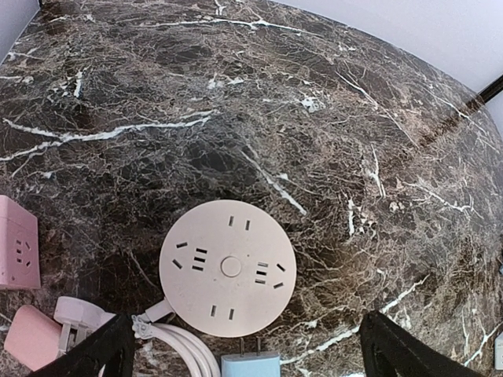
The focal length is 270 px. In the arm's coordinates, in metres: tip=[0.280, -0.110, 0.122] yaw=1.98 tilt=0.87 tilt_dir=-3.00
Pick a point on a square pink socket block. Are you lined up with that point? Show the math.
Square pink socket block: pixel (20, 271)
Where the gripper would land if lowered vertically: (214, 319)
Offset right in the image ≈ -0.138 m
Offset up in the image ≈ 0.018 m
Image right, in the arm's axes = (cos(yaw), sin(yaw)) = (cos(1.98), sin(1.98)) = (-0.398, 0.917)
Image up, in the arm's axes = (-sin(yaw), cos(yaw)) = (-0.917, -0.398)
Move = offset right × image right + offset up × image up = -0.138 × (-0.398, 0.917) + 0.018 × (-0.917, -0.398) = (0.038, -0.134) m
Goal = tip + move = (0.280, -0.110) + (0.038, -0.134) = (0.318, -0.244) m
Length of the move = √(0.038² + (-0.134)²) = 0.139 m
Lined up (within 0.02 m)? 0.139 ≥ 0.02, so no
